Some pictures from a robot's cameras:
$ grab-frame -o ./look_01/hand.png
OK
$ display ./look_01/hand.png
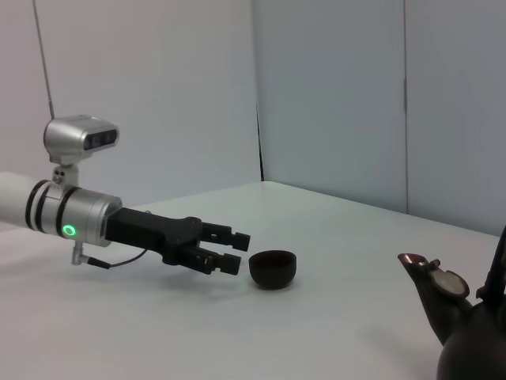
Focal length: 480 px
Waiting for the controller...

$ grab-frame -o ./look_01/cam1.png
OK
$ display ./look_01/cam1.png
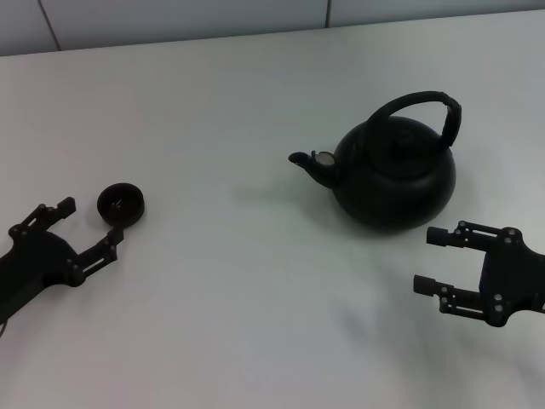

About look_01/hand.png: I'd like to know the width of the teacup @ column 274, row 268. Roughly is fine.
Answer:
That'd be about 48 mm.
